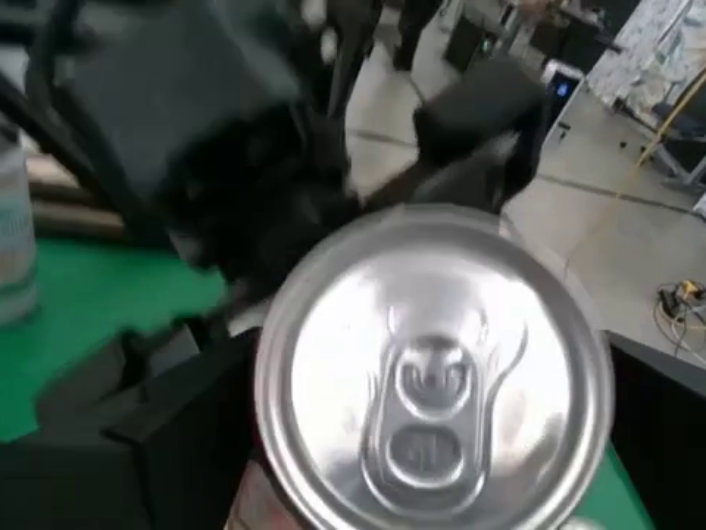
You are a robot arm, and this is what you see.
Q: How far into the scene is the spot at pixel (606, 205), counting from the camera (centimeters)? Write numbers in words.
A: three hundred fifty-nine centimetres
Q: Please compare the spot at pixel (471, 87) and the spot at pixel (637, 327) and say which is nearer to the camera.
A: the spot at pixel (471, 87)
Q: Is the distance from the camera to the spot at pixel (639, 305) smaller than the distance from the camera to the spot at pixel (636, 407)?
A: no
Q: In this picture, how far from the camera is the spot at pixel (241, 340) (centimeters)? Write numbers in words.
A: ten centimetres
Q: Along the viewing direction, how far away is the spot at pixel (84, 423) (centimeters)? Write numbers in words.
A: seven centimetres
